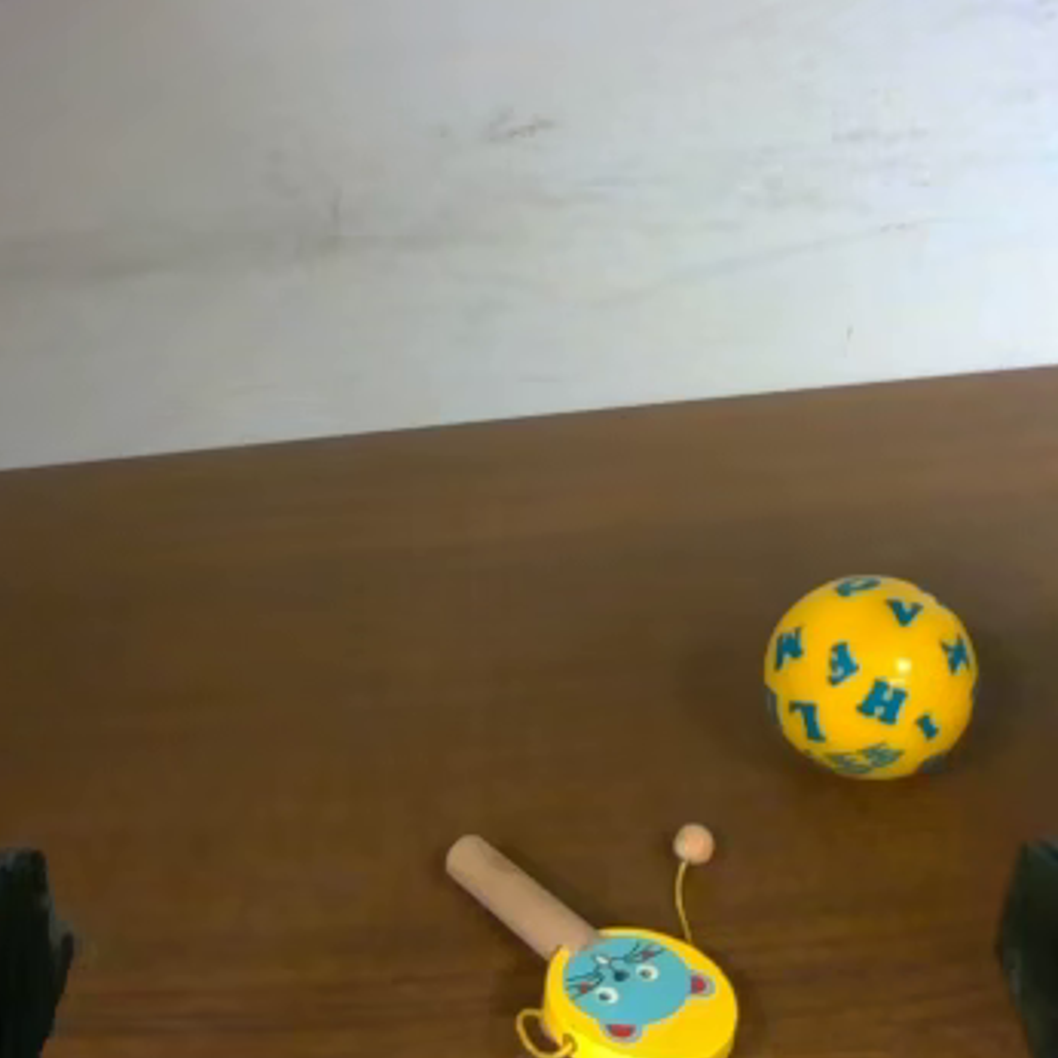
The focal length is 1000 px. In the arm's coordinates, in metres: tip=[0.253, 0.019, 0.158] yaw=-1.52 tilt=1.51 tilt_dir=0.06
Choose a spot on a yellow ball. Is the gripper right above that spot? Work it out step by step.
Yellow ball: at (866, 665)
Spot straight below the gripper: below the image
Gap right in the image ≈ 0.089 m
Gap up in the image ≈ 0.188 m
Image right, in the arm's axes = (cos(yaw), sin(yaw)) = (cos(-1.52), sin(-1.52)) = (0.051, -0.999)
Image up, in the arm's axes = (-sin(yaw), cos(yaw)) = (0.999, 0.051)
Move = gap right * image right + gap up * image up = 0.089 * (0.051, -0.999) + 0.188 * (0.999, 0.051) = (0.192, -0.079) m
New position = tip + move = (0.253, 0.019) + (0.192, -0.079) = (0.445, -0.060) m
Distance to move = sqrt(0.192^2 + (-0.079)^2) = 0.208 m
Lined up (within 0.02 m)? 0.208 >= 0.02, so no
